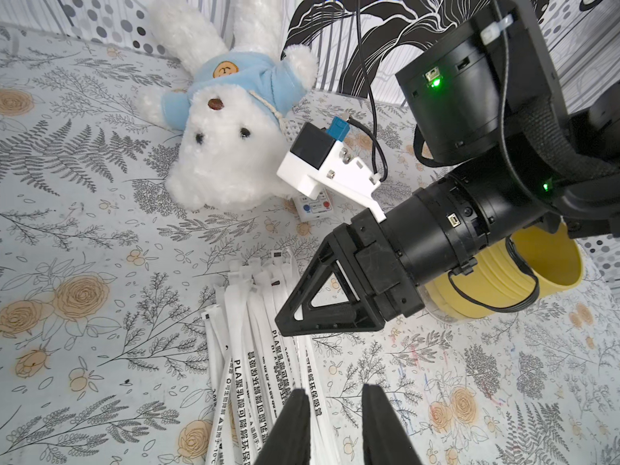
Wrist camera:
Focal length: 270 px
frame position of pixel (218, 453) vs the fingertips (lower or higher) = Lower.
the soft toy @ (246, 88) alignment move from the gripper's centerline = 10 cm left, 10 cm up.
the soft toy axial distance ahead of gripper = 28 cm.
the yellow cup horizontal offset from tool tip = 17 cm right.
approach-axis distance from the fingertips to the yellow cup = 17 cm.
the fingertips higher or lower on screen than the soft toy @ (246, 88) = Lower.
